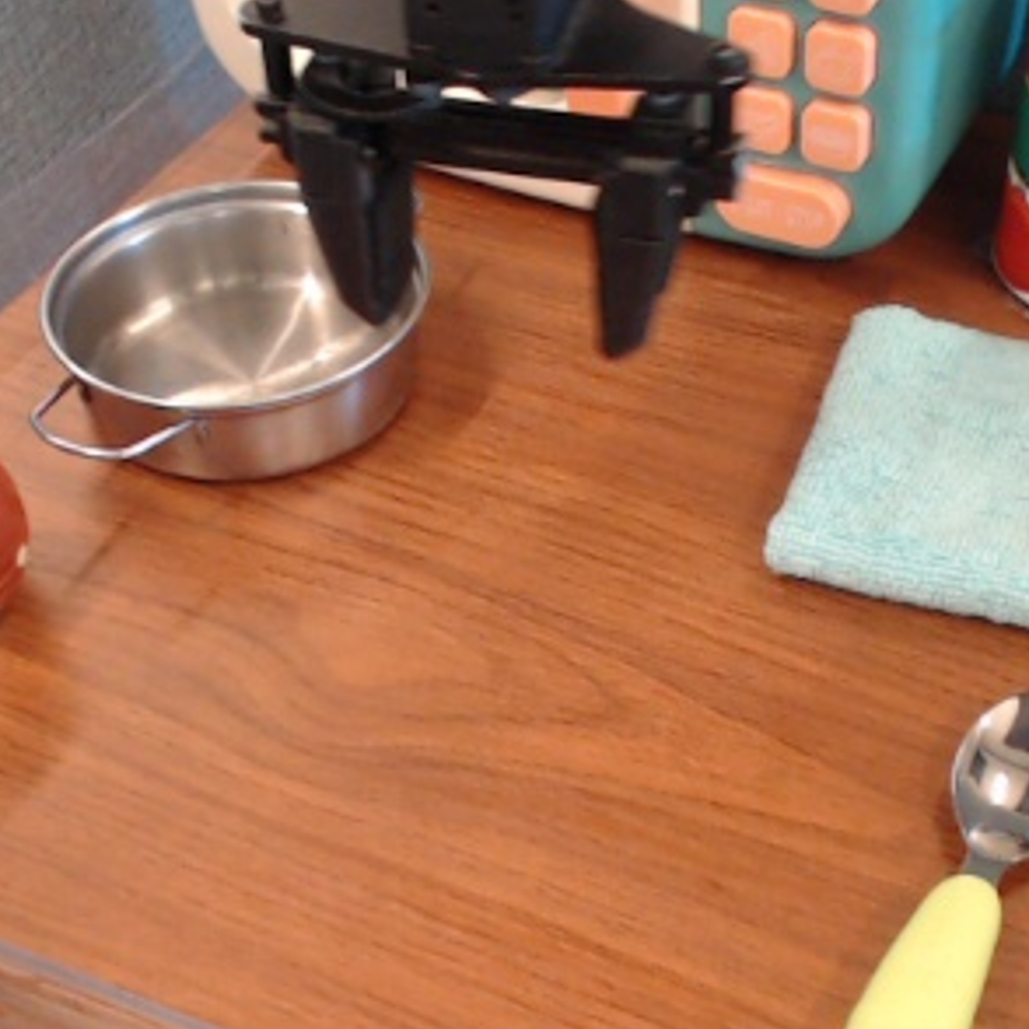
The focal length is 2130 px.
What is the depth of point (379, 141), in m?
0.436
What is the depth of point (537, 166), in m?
0.432
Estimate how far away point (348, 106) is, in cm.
43.1
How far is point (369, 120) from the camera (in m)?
0.433
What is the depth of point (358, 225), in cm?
44.2
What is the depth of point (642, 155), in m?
0.417
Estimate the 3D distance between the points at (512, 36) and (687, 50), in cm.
3.5
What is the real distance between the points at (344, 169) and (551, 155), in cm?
4.2
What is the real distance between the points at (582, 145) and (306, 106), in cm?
5.7
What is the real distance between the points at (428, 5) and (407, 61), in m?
0.014
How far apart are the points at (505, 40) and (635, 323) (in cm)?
6.7
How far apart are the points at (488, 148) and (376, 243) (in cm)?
3.5
